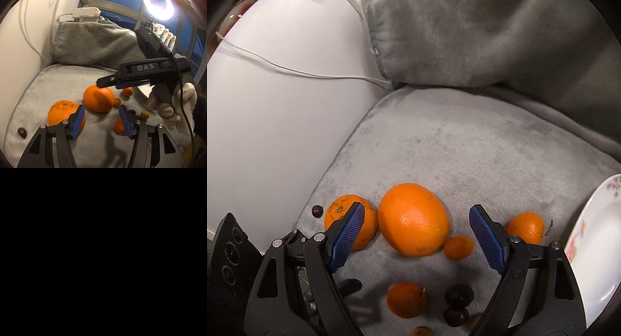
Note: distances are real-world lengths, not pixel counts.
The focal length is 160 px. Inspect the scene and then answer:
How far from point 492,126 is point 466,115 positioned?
1.60 inches

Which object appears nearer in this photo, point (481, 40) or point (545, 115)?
point (481, 40)

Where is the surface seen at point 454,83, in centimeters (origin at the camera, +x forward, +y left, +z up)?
(21.2, -5.9, 11.9)

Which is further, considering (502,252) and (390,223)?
(390,223)

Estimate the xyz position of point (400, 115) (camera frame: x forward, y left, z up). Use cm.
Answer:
(25.7, 2.4, 8.0)

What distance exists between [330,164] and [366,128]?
0.346 feet

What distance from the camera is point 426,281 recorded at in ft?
0.418

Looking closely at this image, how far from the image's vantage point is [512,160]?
14.5 centimetres

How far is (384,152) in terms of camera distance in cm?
23.6

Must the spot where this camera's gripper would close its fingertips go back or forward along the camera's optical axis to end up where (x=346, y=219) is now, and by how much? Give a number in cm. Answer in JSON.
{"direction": "back", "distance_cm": 4.1}

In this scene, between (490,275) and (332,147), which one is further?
(332,147)

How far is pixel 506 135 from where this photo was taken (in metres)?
0.160

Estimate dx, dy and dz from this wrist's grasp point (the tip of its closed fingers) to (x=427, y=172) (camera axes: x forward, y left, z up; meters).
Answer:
(0.058, -0.014, 0.025)

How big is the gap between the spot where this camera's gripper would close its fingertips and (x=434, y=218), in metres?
0.019

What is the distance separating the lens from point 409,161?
20.7 cm

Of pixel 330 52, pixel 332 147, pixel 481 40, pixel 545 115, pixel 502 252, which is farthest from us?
pixel 332 147

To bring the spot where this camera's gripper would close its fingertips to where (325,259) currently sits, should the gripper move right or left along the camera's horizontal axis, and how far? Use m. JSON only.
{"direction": "left", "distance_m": 0.044}

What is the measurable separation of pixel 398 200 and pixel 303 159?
0.247 meters

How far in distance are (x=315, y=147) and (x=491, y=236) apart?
317 millimetres

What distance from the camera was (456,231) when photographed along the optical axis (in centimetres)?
14.3

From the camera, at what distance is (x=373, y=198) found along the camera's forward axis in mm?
205

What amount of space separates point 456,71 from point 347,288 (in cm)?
26.4

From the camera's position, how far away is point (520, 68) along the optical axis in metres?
0.122

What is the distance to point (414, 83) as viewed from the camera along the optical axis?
0.841ft

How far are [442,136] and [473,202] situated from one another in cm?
9.3

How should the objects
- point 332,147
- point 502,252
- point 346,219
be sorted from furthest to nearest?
point 332,147
point 346,219
point 502,252

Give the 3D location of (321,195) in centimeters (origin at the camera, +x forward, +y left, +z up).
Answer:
(26.1, 17.7, -6.1)
